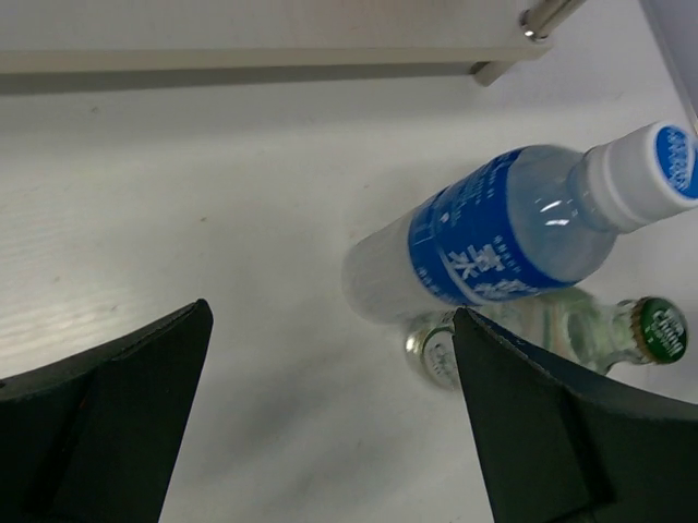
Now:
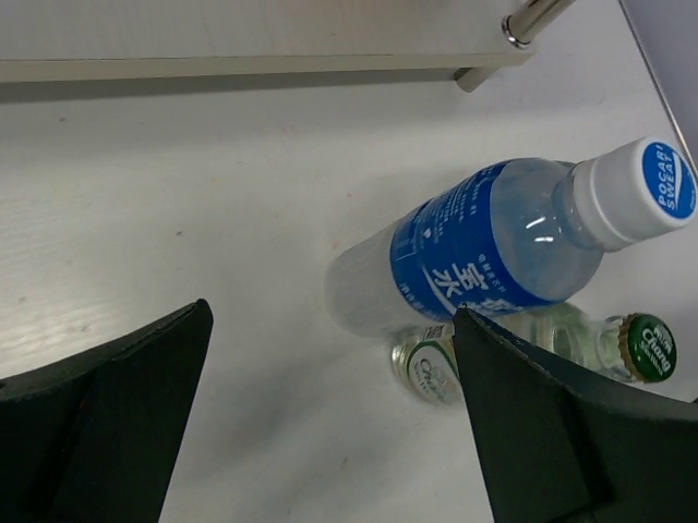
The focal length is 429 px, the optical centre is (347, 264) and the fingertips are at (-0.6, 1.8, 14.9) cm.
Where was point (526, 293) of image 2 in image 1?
[540, 274]
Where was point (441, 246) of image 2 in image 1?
[458, 229]
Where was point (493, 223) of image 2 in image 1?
[509, 207]
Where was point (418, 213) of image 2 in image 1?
[435, 200]
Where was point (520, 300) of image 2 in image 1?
[535, 281]
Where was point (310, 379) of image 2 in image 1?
[324, 370]
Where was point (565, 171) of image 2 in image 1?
[579, 157]
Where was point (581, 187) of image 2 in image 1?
[595, 171]
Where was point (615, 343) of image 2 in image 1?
[627, 326]
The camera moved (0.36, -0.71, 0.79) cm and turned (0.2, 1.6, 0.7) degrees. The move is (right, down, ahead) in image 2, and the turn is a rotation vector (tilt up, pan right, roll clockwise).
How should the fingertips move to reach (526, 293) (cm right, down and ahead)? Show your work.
Same point in image 1: (540, 274)
Lens distortion: small
With the camera's turn undone = (540, 274) rotated by (-0.2, -1.6, -0.7) degrees = (526, 273)
Parallax in y = 273 - 293 = -20 px
Pixels from centre = 273 - 264 = 9 px
Depth = (focal length × move down - pixels from centre × move ahead) / parallax = (429 × (-0.71) - 9 × 0.79) / (-20) = (-304.59 - 7.11) / (-20) = -311.7 / (-20) = 15.6 cm
Right of the camera = (x - centre x) × depth / focal length = (526 - 347) × 15.6 / 429 = 6.5 cm
Down from the camera = (y - centre y) × depth / focal length = (293 - 264) × 15.6 / 429 = 1.1 cm
Offset = (right, down, depth) - fingertips = (6.5, 1.1, 15.6) - (-0.6, 1.8, 14.9) = (7.1, -0.7, 0.7) cm
Would closing now pinch that exact spot? no
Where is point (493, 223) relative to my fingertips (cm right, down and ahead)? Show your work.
Same point in image 1: (509, 207)
Lens distortion: small
With the camera's turn undone = (509, 207) rotated by (-0.2, -1.6, -0.7) degrees = (495, 207)
Parallax in y = 207 - 223 = -16 px
Pixels from centre = 207 - 264 = -57 px
Depth = (focal length × move down - pixels from centre × move ahead) / parallax = (429 × (-0.71) - (-57) × 0.79) / (-16) = (-304.59 - (-45.03)) / (-16) = -259.56 / (-16) = 16.2 cm
Right of the camera = (x - centre x) × depth / focal length = (493 - 347) × 16.2 / 429 = 5.5 cm
Down from the camera = (y - centre y) × depth / focal length = (223 - 264) × 16.2 / 429 = -1.5 cm
Offset = (right, down, depth) - fingertips = (5.5, -1.5, 16.2) - (-0.6, 1.8, 14.9) = (6.1, -3.3, 1.3) cm
Would closing now pinch that exact spot? no
